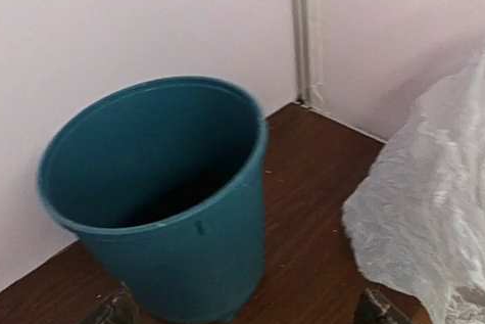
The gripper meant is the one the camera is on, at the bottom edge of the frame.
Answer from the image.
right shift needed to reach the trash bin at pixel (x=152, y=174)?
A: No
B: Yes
A
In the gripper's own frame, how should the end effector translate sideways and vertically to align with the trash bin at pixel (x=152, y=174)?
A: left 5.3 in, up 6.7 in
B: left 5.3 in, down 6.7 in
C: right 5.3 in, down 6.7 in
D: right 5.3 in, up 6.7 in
B
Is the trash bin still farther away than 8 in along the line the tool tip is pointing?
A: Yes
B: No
A
